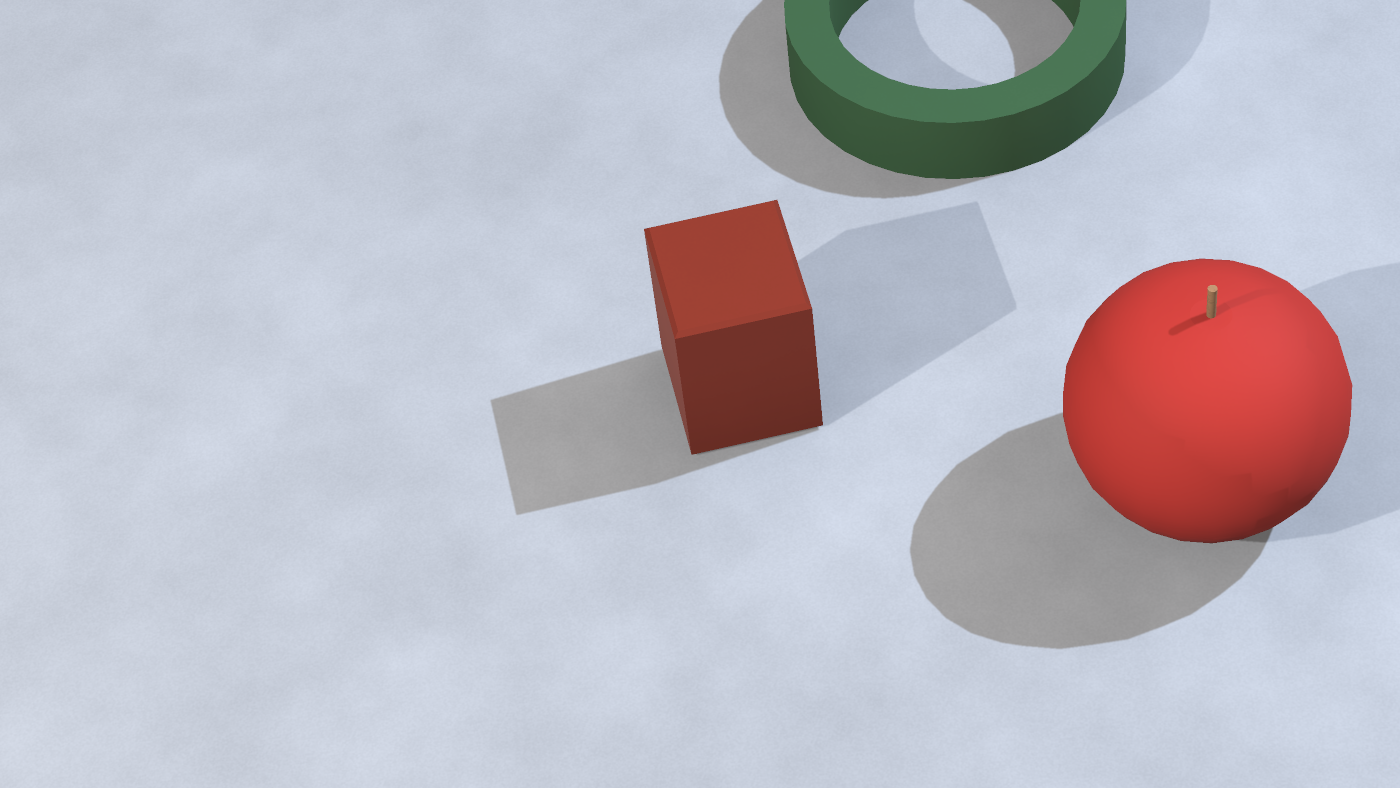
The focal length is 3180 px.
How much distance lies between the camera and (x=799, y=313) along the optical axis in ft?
2.80

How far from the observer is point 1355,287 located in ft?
2.98

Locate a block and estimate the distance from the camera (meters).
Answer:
(735, 326), 0.853 meters

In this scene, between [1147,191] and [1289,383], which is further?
[1147,191]

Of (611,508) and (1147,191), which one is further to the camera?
(1147,191)

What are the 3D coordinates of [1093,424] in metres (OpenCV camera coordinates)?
(0.102, 0.008, 0.824)

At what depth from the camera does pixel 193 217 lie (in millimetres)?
967

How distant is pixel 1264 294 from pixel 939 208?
145 millimetres

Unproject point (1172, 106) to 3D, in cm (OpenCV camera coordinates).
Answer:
(14.3, -8.7, 96.0)

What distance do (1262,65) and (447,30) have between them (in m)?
0.26

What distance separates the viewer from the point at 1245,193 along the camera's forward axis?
36.83 inches

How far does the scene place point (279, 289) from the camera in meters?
0.94

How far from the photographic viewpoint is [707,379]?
86.7 centimetres

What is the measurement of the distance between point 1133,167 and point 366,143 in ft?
0.77

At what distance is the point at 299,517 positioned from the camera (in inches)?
35.03

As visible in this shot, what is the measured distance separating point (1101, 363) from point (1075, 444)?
26 mm

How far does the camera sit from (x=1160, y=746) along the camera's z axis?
817mm

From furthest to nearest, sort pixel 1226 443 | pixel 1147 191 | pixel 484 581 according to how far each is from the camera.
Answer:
1. pixel 1147 191
2. pixel 484 581
3. pixel 1226 443
